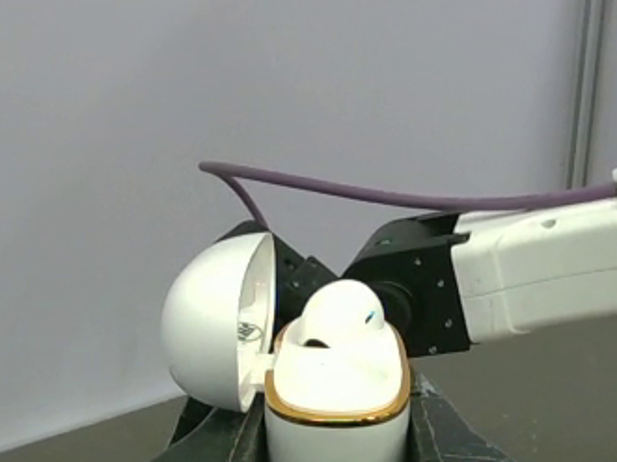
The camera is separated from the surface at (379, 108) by 869 millimetres.
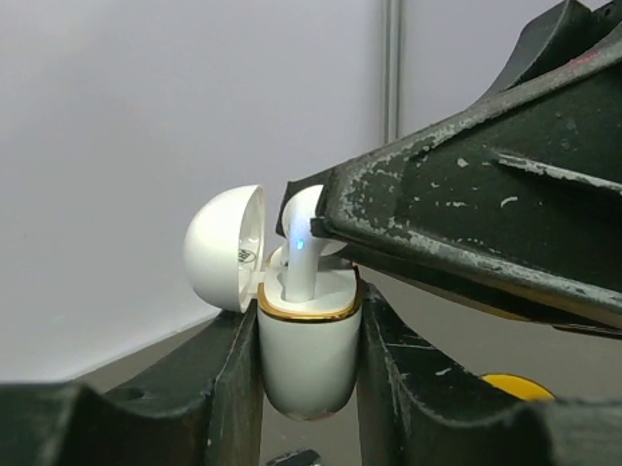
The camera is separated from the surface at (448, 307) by 802 millimetres.
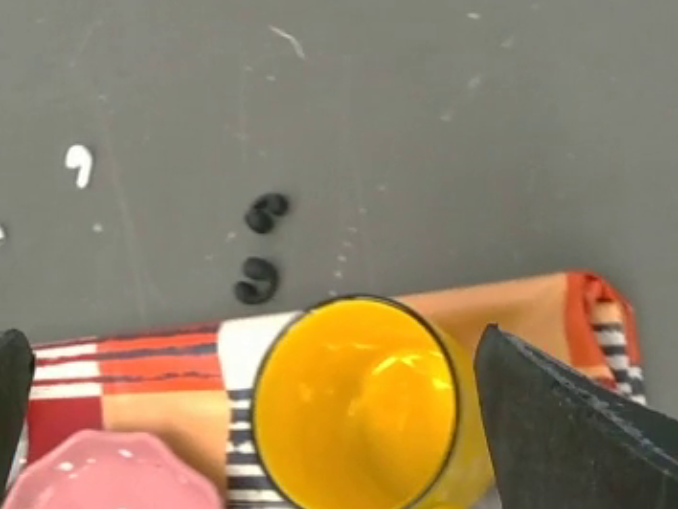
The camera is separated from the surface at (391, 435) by 356 millimetres.
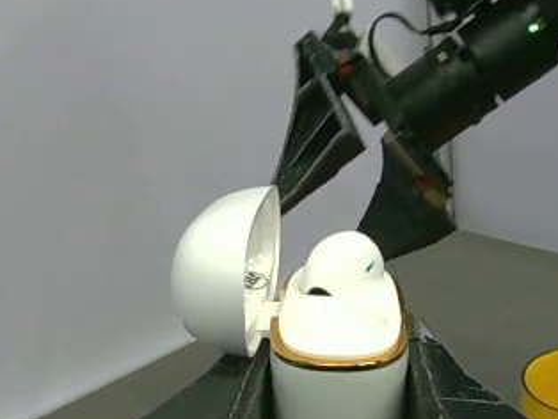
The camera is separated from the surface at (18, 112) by 702 millimetres.
